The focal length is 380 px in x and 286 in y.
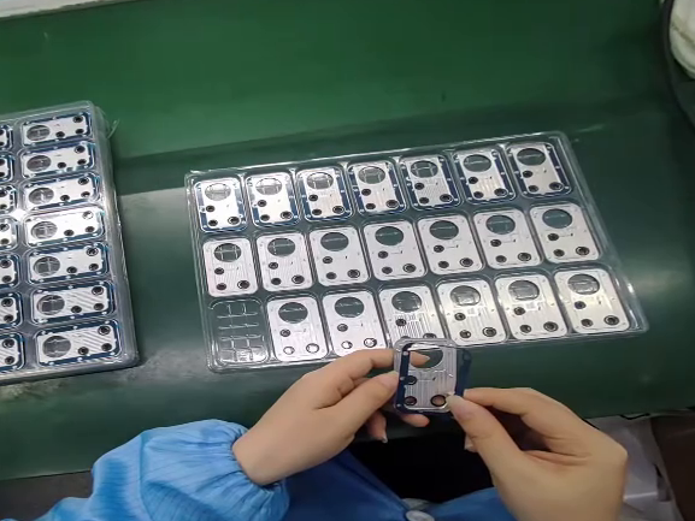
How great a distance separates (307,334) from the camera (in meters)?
0.288

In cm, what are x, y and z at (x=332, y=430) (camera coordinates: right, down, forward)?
(-0.6, 12.2, 19.6)

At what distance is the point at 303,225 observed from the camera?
1.101ft

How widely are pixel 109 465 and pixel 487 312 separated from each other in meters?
0.312

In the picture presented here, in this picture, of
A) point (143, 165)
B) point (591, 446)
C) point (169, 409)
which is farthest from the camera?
point (143, 165)

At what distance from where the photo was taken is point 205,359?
0.867 feet

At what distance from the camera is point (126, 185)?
338mm

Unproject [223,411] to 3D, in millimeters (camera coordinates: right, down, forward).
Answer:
(-88, 145, 248)

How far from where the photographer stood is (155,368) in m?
0.256

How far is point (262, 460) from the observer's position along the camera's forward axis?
7.16 inches

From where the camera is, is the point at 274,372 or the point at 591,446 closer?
the point at 591,446

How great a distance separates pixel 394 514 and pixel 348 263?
26.7cm

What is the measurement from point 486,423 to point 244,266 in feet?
0.711

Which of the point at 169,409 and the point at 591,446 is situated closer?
the point at 591,446

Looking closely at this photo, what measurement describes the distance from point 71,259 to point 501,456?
341mm

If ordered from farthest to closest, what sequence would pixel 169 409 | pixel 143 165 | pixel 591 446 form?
pixel 143 165 > pixel 169 409 > pixel 591 446

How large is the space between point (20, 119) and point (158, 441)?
39.8 cm

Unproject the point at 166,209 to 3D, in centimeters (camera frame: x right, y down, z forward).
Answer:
(-15.5, -6.0, 32.2)

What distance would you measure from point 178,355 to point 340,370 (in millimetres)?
129

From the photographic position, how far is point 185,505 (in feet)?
0.556

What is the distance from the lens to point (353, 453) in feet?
1.120

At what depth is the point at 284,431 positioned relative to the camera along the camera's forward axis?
19.1 cm
